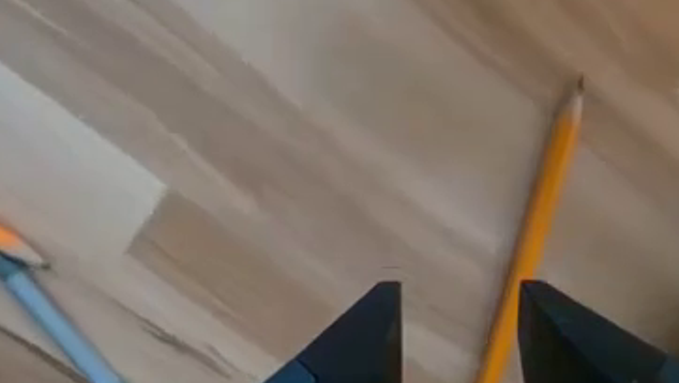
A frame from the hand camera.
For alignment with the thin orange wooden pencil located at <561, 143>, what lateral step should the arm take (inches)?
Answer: 1.5 to the right
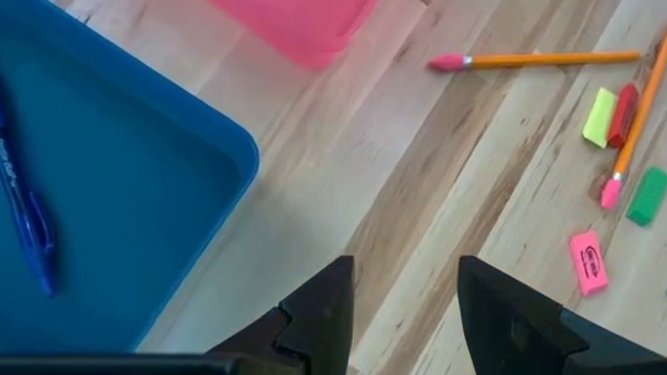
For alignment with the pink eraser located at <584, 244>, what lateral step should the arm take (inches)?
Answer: 6.1 to the right
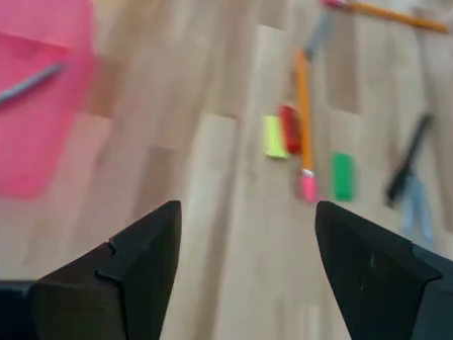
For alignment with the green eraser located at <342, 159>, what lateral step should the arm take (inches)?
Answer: 4.4 to the right
